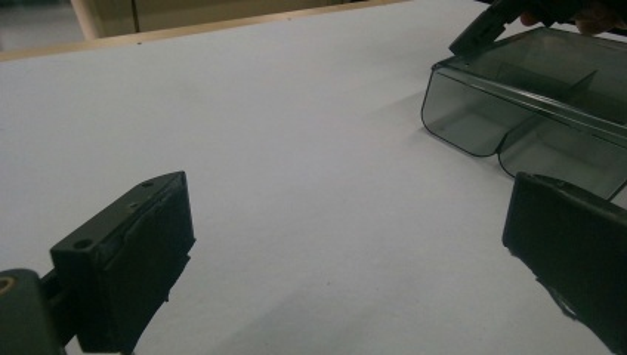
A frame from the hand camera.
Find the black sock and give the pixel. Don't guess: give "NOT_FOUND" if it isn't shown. NOT_FOUND
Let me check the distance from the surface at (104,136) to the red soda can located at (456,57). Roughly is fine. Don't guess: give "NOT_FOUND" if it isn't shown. NOT_FOUND
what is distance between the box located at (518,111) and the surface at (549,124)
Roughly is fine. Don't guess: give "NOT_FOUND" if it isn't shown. A string stretched from the box located at (518,111) to the surface at (549,124) would measure 17 millimeters.
